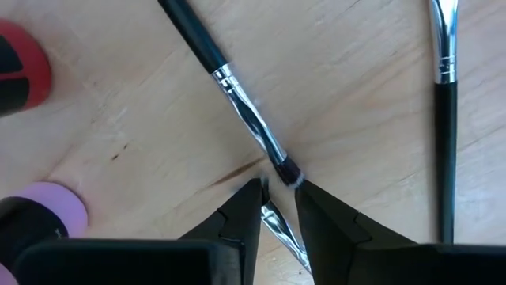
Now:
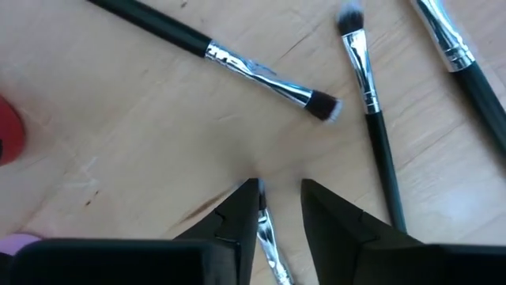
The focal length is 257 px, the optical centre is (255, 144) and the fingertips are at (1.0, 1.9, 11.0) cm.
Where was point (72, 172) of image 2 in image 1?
[100, 122]
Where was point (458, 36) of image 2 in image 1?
out of view
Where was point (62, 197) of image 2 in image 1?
[89, 148]
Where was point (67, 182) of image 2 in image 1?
[95, 132]
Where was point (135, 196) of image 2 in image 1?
[165, 156]
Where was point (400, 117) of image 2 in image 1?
[474, 91]
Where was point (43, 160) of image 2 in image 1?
[71, 106]
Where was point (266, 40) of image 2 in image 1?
out of view
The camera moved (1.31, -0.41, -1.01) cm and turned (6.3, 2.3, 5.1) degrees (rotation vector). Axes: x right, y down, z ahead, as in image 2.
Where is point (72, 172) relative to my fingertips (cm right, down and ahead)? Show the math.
Match in image 1: (100, 122)
Lens distortion: small
Corrected for the turn = (100, 122) rotated by (-6.3, -2.3, -5.1) degrees = (86, 165)
Parallax in x = 86 - 72 = 14 px
Pixels from centre = 86 - 255 = -169 px
Depth = (focal length × move right - pixels from centre × move ahead) / parallax = (257 × 1.31 - (-169) × (-1.01)) / 14 = (336.67 - 170.69) / 14 = 165.98 / 14 = 11.9 cm
Right of the camera = (x - centre x) × depth / focal length = (72 - 255) × 11.9 / 257 = -8.5 cm
Down from the camera = (y - centre y) × depth / focal length = (172 - 144) × 11.9 / 257 = 1.3 cm
Offset = (right, down, depth) - fingertips = (-8.5, 1.3, 11.9) - (1.0, 1.9, 11.0) = (-9.5, -0.6, 0.9) cm
Between the fingers? no
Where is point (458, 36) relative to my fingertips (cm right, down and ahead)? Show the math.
Match in image 1: out of view, so can't triangulate
Depth by eye ≈ 9.2 cm
Right of the camera = (x - centre x) × depth / focal length = (458 - 255) × 9.2 / 257 = 7.3 cm
Down from the camera = (y - centre y) × depth / focal length = (36 - 144) × 9.2 / 257 = -3.9 cm
Offset = (right, down, depth) - fingertips = (7.3, -3.9, 9.2) - (1.0, 1.9, 11.0) = (6.3, -5.8, -1.8) cm
Between the fingers? no
